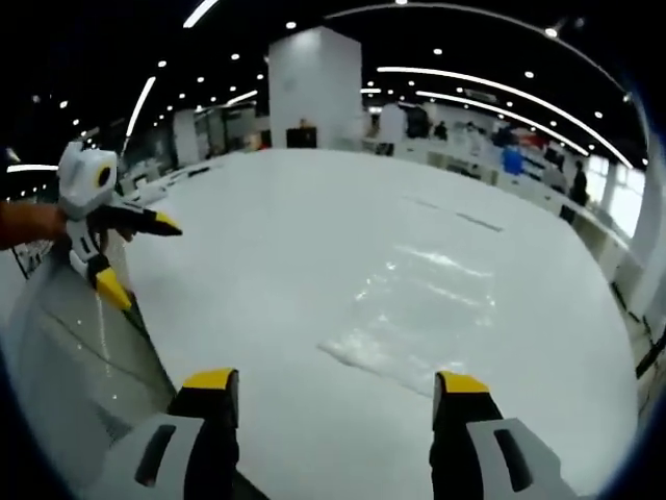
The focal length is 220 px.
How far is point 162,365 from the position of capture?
15.8cm

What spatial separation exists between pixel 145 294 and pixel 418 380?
0.363 meters

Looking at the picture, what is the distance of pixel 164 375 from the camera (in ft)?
0.499

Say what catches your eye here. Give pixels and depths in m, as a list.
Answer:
- white desk (271, 260): 0.303 m

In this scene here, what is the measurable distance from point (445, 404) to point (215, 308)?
24.2 cm

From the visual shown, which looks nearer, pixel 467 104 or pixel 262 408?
pixel 262 408

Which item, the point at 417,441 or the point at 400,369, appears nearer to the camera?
the point at 417,441

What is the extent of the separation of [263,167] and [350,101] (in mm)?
2417

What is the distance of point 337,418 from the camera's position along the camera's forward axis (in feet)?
0.460

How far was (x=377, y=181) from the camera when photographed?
25.27 inches

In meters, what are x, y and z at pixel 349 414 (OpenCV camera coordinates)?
(0.012, 0.115, 0.143)

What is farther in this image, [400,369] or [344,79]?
[344,79]

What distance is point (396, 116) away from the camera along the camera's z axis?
1.924 m

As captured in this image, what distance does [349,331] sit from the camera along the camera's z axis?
0.210m

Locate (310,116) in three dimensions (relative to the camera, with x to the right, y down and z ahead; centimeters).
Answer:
(-28.7, -184.9, 226.0)

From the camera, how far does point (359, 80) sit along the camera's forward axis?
2291 millimetres

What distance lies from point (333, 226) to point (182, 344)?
0.302m

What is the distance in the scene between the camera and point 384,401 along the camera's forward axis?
0.495 feet
